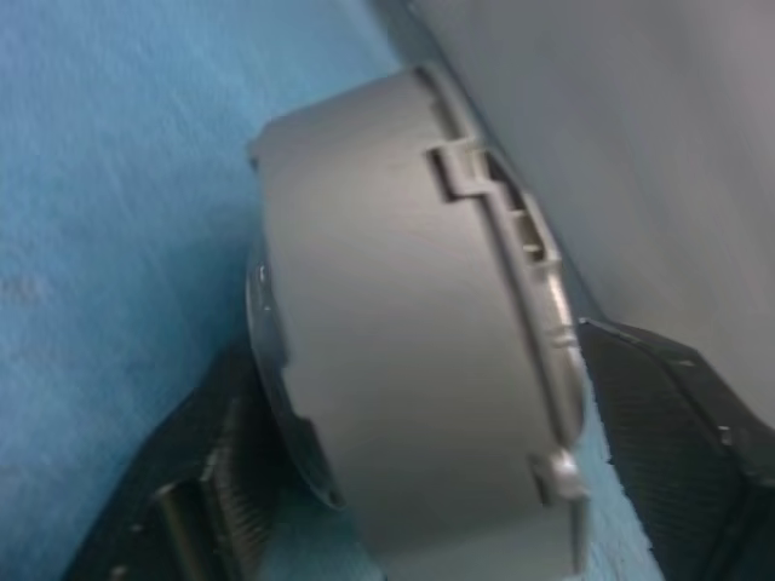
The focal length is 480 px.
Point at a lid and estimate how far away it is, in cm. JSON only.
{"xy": [533, 315], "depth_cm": 6.6}
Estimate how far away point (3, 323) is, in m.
0.077
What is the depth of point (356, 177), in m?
0.072
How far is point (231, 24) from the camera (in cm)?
20.0
